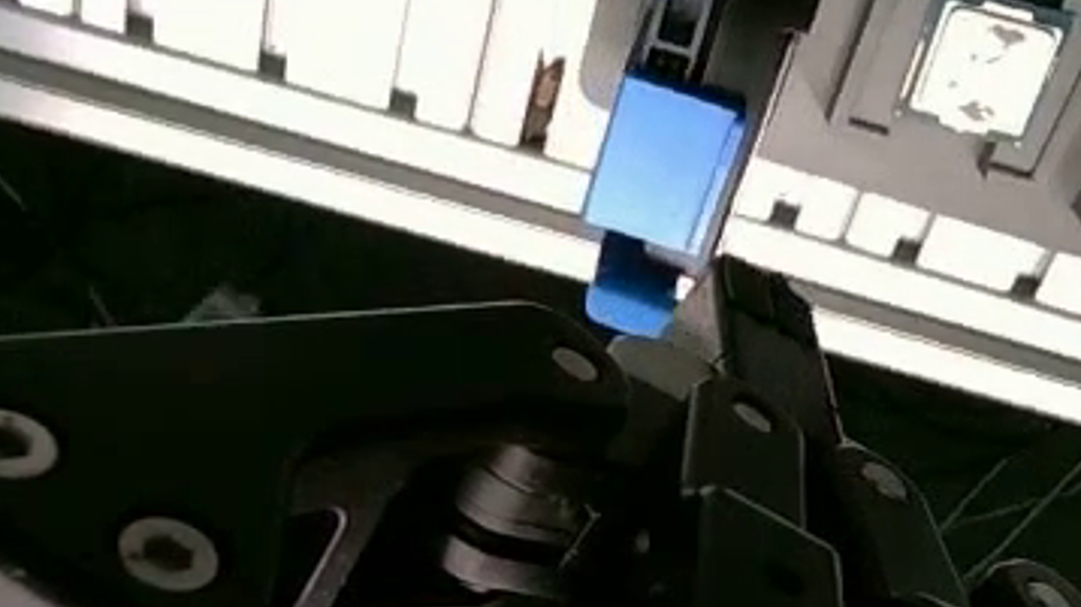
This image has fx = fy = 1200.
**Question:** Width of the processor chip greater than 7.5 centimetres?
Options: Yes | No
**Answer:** No

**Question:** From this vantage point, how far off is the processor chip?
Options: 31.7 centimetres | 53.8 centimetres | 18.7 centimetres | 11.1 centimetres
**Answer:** 31.7 centimetres

